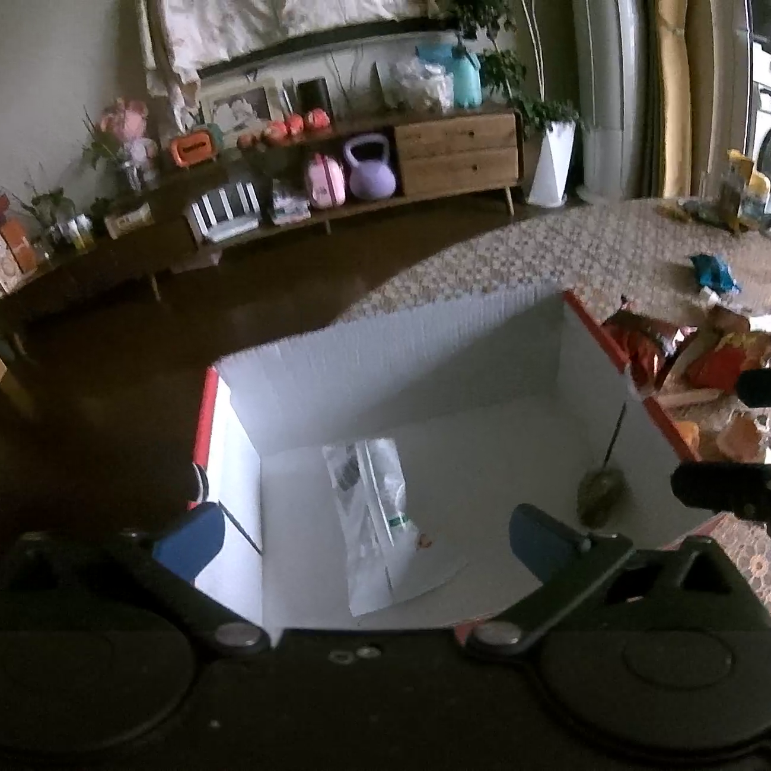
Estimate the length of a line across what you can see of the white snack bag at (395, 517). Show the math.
Real span ≈ 11.3 cm
Edges: (382, 438), (410, 600)
Apparent span = √((410 - 382)² + (600 - 438)²) = 164 px
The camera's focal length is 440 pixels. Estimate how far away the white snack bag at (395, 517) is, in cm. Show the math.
Distance = focal length · real span / apparent span = 440 · 11.3 / 164 = 30.3 cm
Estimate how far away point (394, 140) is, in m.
1.442
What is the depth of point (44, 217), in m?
1.530
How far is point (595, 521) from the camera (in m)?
0.277
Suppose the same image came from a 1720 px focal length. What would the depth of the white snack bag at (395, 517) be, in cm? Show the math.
Distance = focal length · real span / apparent span = 1720 · 11.3 / 164 = 118.5 cm
